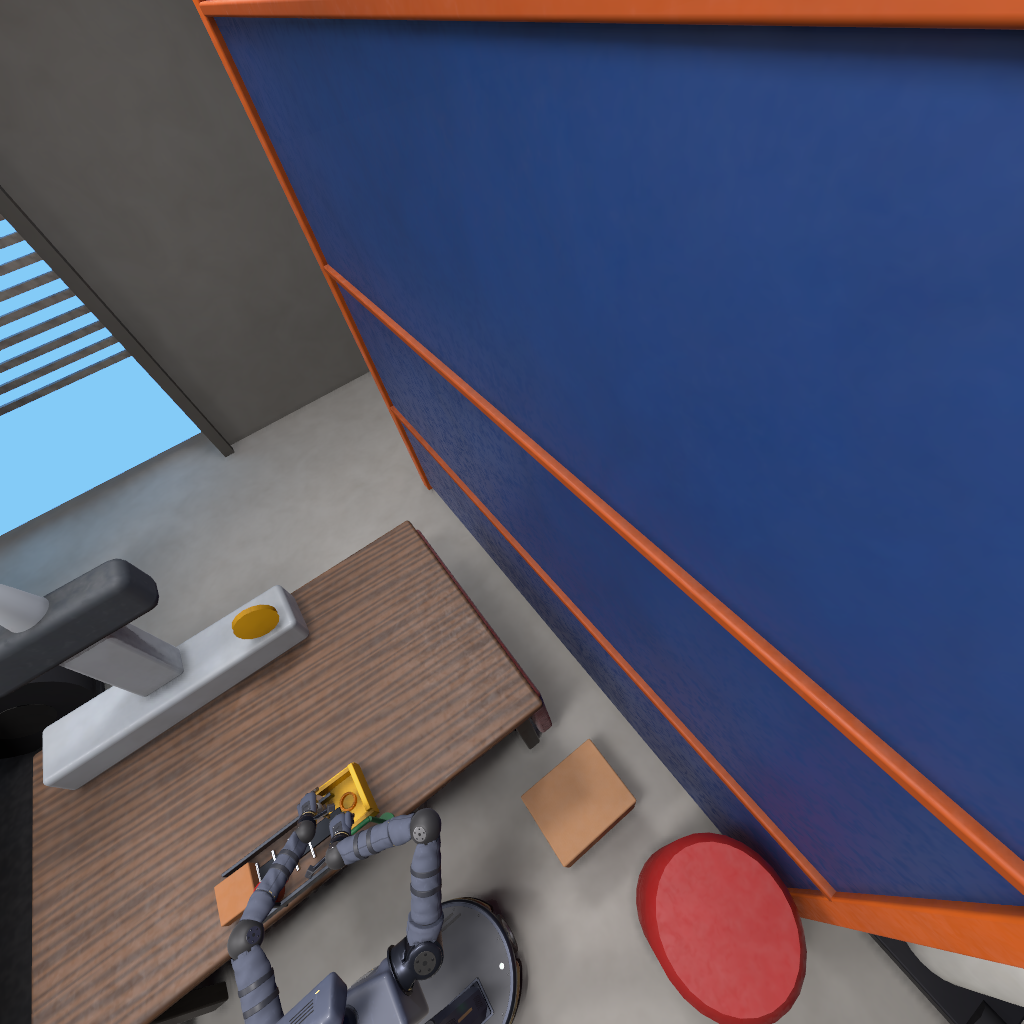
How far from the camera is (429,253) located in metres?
1.389

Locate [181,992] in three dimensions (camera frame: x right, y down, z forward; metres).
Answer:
(-1.180, 1.715, 1.699)

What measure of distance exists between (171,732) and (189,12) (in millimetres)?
4426

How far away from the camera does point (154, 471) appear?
4913 millimetres

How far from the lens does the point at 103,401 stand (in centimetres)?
440.2

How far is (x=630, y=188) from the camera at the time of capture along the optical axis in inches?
26.70

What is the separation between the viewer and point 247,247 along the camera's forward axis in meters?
4.039

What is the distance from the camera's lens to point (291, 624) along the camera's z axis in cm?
234.1

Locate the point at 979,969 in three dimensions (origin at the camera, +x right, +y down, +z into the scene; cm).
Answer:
(159.7, 156.3, 162.6)

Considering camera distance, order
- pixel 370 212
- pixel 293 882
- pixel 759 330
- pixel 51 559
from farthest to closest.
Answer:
1. pixel 51 559
2. pixel 293 882
3. pixel 370 212
4. pixel 759 330

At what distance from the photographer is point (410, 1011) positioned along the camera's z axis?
1.286 m

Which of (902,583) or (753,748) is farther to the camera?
(753,748)

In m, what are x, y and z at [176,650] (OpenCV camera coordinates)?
(-1.622, 0.670, 2.301)

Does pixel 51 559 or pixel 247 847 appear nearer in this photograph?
pixel 247 847

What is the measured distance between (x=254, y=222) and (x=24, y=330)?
1.850m

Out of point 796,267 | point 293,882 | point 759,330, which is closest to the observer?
point 796,267

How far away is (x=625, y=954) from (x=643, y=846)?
431 millimetres

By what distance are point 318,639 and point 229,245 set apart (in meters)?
3.516

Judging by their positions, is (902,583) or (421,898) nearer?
(902,583)

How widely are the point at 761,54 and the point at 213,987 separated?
3.665 metres

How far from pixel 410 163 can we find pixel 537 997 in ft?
10.582

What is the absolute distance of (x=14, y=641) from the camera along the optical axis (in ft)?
5.592

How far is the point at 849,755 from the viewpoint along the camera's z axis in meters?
1.018
